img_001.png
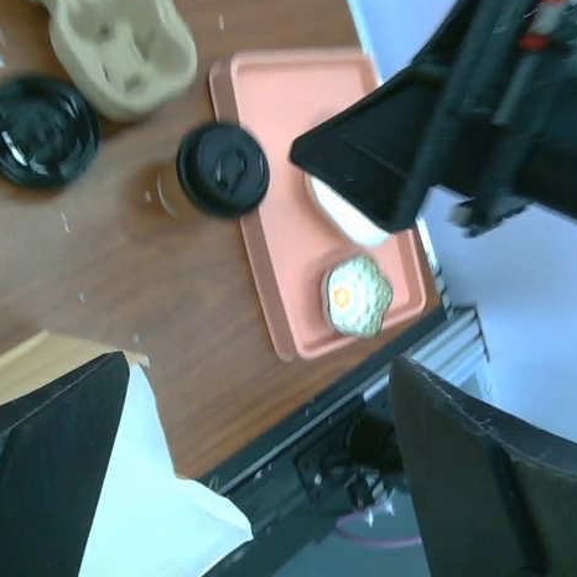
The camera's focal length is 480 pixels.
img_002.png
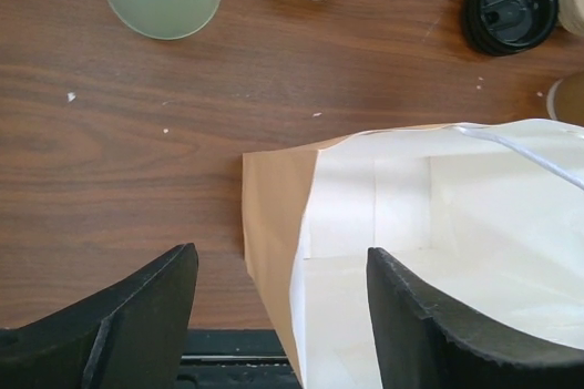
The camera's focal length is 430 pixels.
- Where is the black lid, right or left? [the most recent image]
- right
